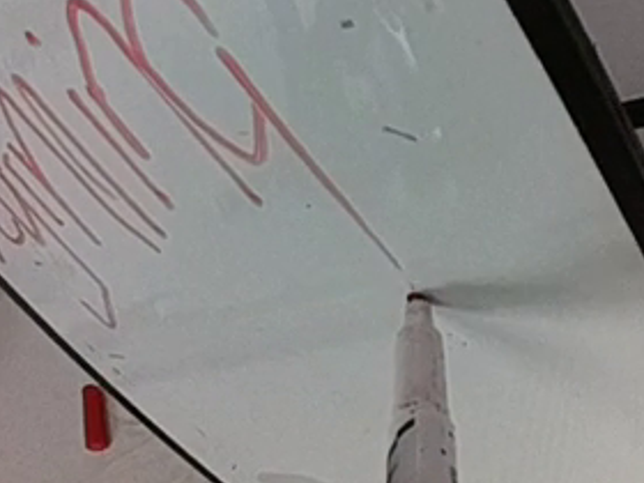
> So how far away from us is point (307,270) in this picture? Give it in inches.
~6.2 in
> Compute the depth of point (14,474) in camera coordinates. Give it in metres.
~0.506 m
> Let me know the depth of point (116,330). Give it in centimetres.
~22.7 cm
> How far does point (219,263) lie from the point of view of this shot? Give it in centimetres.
~17.0 cm
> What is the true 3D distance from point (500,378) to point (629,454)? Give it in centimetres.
~3.5 cm
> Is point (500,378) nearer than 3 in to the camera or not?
No
